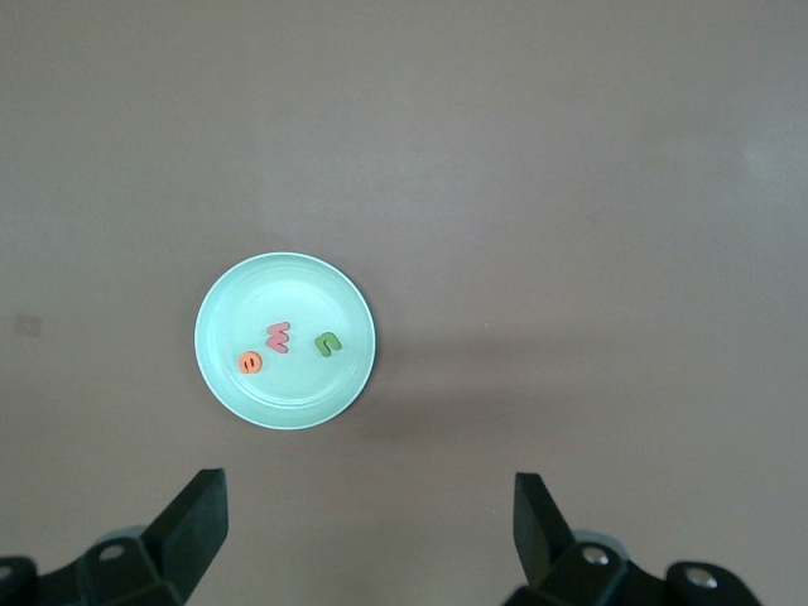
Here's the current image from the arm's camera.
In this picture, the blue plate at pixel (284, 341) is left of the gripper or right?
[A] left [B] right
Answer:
A
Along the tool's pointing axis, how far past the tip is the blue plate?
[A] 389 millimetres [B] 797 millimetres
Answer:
A
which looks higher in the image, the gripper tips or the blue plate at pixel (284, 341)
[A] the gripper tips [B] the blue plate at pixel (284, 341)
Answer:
B
